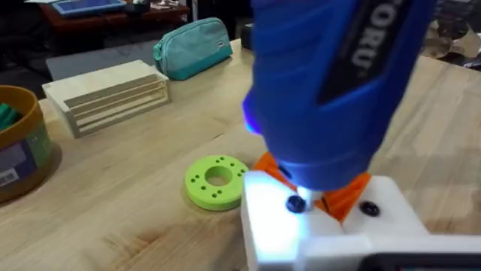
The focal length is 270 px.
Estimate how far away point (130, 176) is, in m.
0.384
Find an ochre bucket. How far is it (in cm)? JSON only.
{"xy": [18, 150], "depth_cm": 31.4}
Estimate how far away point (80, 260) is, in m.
0.288
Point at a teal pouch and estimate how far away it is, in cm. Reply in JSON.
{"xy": [194, 46], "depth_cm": 63.2}
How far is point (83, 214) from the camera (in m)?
0.331
